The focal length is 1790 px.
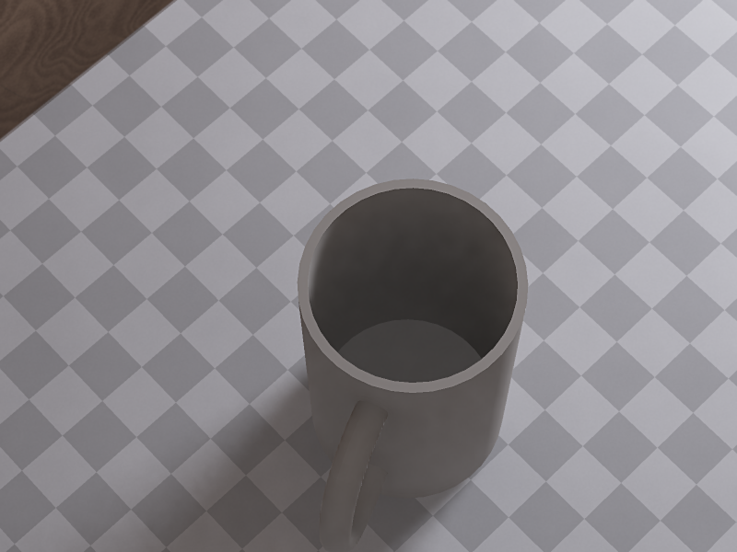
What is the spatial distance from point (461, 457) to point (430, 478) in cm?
1.6

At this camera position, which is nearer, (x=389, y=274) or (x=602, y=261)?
(x=389, y=274)

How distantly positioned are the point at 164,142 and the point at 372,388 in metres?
0.190

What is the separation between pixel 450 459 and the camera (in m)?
0.577

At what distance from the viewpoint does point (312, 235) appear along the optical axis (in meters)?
0.523

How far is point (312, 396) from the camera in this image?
1.889 feet

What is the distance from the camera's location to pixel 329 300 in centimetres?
57.4

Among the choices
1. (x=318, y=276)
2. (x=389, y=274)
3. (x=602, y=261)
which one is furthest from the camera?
(x=602, y=261)

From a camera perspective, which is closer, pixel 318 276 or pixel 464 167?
pixel 318 276

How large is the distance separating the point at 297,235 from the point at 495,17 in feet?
0.382

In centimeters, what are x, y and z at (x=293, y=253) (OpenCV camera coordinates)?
(-2.7, -0.8, 64.4)

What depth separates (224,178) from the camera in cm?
65.6

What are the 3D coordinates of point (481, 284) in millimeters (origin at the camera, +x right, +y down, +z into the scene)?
(36, 3, 571)

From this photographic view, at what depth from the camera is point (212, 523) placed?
607mm

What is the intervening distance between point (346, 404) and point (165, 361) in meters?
0.115

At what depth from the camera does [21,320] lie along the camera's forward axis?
2.084ft

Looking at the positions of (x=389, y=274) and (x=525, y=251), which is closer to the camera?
(x=389, y=274)

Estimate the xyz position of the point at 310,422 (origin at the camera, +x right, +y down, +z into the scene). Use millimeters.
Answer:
(-20, 51, 620)

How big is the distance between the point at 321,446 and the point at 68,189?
0.136 meters

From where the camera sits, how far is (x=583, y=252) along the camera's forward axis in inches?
25.34

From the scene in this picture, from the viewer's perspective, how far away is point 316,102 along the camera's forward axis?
0.667m

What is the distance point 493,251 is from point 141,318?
0.154 meters

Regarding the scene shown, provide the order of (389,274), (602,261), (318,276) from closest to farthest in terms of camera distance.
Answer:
(318,276)
(389,274)
(602,261)
